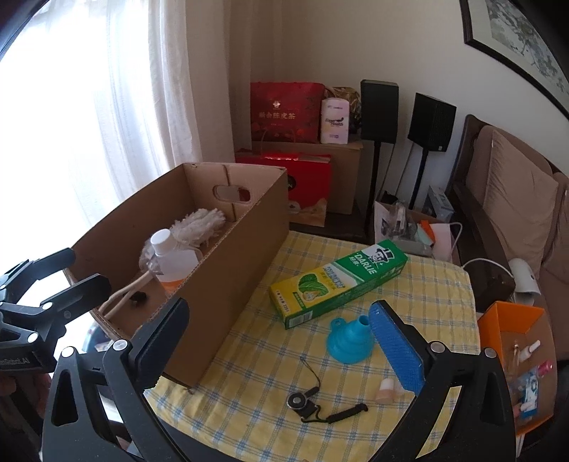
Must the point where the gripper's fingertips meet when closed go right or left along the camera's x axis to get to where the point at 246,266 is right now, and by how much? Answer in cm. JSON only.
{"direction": "left", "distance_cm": 4.5}

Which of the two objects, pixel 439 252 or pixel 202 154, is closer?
pixel 202 154

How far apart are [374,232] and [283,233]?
38.2cm

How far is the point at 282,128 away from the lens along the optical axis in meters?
0.649

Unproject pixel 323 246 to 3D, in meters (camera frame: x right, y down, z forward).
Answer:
(0.086, 0.020, 0.417)

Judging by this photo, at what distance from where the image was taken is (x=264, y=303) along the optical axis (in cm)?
32.3

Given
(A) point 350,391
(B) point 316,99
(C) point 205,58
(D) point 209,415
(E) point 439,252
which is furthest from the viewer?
(E) point 439,252

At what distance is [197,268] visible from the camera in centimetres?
19.1

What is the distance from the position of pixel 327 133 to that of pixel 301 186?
21.5cm

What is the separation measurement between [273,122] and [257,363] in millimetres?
662

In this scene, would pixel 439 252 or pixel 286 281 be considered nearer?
pixel 286 281

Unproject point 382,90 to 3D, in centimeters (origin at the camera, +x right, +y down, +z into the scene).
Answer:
(34.3, -48.1, 54.8)

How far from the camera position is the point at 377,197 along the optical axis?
39.59 inches

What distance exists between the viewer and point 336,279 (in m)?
0.302

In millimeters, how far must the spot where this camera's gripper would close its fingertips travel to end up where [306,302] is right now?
158

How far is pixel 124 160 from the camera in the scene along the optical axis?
34.4 centimetres

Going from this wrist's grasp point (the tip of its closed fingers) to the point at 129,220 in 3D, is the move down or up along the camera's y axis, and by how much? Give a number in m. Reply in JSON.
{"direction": "up", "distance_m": 0.064}

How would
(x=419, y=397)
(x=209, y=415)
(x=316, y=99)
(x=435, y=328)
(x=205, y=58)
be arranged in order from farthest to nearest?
(x=316, y=99) → (x=205, y=58) → (x=435, y=328) → (x=209, y=415) → (x=419, y=397)

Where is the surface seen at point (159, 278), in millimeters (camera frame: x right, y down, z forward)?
(-155, 55, 250)

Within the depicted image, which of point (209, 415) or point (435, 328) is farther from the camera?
point (435, 328)

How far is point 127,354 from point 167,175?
428 millimetres

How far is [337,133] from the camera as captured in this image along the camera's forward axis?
66.7 centimetres

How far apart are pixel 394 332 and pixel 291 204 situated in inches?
26.10

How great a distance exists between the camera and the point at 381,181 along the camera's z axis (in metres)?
0.979

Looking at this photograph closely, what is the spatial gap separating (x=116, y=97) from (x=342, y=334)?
1.870ft

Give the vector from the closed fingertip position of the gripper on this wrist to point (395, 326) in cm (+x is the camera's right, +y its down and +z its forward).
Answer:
(4.8, 0.2, -5.1)

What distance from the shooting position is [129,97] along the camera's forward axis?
1.004 feet
